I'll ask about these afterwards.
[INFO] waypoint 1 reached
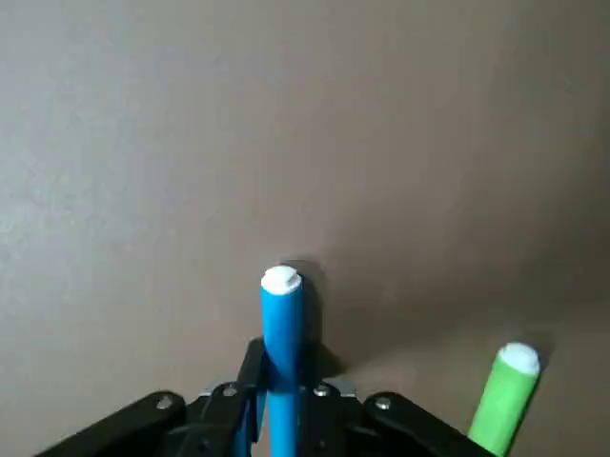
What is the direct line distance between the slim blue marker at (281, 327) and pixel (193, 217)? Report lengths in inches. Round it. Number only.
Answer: 2
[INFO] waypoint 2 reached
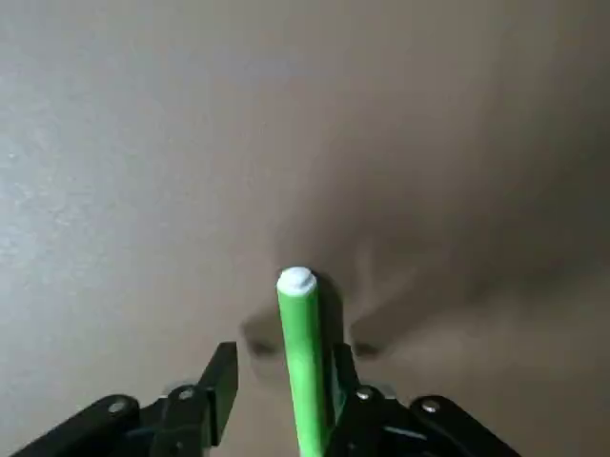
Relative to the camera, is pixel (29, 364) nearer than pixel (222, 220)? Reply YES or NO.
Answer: NO
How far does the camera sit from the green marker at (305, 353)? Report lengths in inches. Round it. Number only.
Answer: 6
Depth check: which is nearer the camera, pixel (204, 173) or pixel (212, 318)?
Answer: pixel (204, 173)
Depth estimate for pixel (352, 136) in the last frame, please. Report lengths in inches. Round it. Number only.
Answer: 5
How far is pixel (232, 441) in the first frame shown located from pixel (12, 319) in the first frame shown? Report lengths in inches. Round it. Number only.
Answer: 5
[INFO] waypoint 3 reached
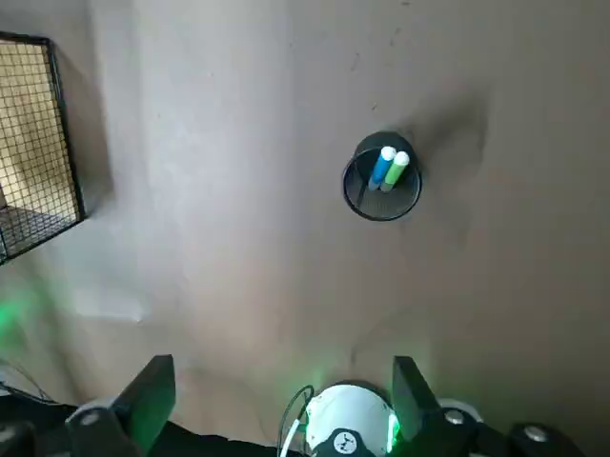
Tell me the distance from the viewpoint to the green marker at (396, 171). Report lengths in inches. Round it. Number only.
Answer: 16
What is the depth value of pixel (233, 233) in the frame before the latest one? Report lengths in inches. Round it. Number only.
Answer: 6
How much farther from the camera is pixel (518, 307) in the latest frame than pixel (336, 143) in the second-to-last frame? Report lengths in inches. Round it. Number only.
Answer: 17
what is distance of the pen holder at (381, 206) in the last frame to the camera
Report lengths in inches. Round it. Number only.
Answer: 18
